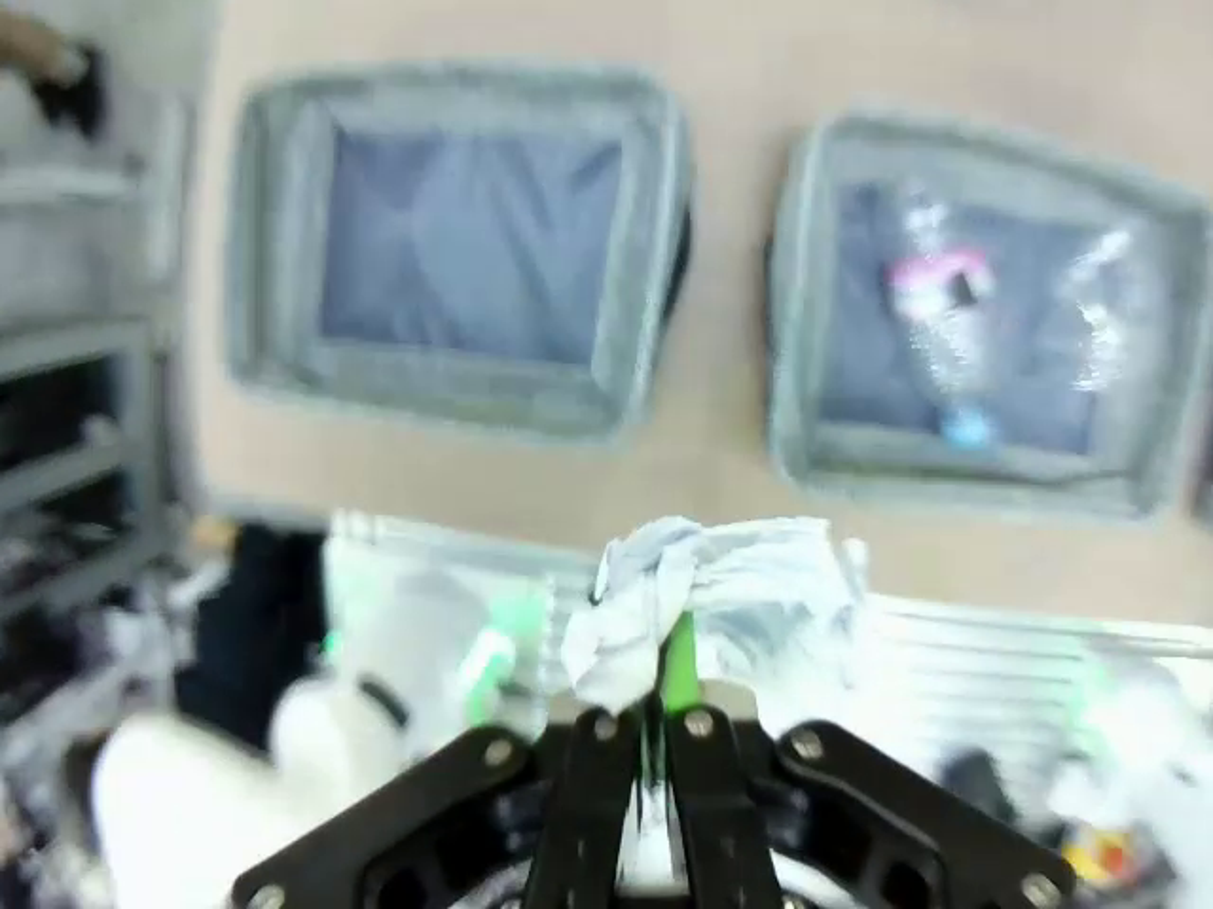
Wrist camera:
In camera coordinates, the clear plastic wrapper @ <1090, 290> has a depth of 37.8 cm.
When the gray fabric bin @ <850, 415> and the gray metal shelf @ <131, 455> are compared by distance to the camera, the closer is the gray fabric bin.
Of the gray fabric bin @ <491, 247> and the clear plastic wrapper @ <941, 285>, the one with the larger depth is the gray fabric bin.
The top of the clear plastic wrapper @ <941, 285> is 5.7 cm above the tabletop.
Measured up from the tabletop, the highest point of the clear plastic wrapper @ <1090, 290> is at 1.6 cm.
